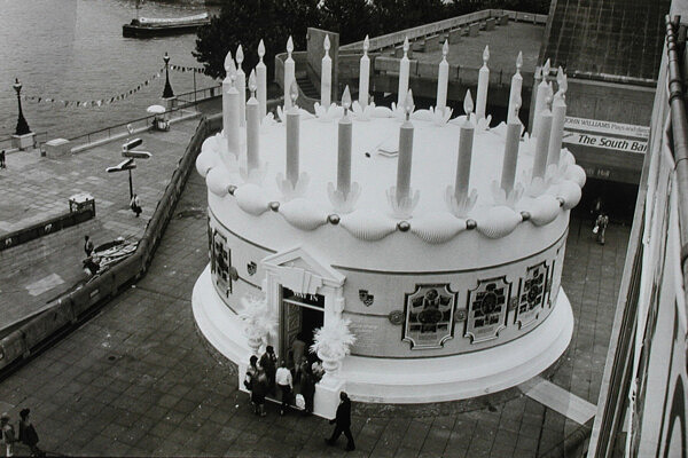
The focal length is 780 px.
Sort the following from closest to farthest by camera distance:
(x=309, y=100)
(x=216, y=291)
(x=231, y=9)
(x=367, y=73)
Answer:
1. (x=216, y=291)
2. (x=367, y=73)
3. (x=309, y=100)
4. (x=231, y=9)

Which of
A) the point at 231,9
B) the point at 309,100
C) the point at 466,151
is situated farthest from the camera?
the point at 231,9

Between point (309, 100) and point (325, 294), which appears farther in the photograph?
point (309, 100)

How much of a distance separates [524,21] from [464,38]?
37.8 ft

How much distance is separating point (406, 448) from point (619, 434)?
23.8 ft

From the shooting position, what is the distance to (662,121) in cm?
1416

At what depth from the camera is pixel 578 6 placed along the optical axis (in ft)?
109

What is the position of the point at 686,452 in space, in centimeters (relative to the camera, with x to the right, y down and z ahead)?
(220, 144, 500)

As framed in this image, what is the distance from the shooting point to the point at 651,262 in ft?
34.7

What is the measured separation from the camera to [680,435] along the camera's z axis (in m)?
5.30

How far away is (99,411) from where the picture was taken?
18094 millimetres

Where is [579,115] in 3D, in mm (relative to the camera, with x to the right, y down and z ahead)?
(9216, -4462, 30438)

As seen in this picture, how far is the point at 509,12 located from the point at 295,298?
47.6 meters

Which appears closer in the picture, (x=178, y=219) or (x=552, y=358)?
(x=552, y=358)

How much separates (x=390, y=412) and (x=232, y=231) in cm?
623

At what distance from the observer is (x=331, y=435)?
17344mm

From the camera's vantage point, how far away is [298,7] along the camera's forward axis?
60938 millimetres

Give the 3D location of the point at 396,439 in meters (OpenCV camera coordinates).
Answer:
(1.17, 4.73, 17.50)

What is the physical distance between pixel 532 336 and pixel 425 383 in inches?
145

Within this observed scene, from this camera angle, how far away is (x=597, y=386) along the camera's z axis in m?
20.0

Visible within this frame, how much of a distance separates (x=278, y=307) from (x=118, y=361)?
457cm

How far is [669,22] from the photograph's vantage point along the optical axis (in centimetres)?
1552

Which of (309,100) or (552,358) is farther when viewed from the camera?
(309,100)
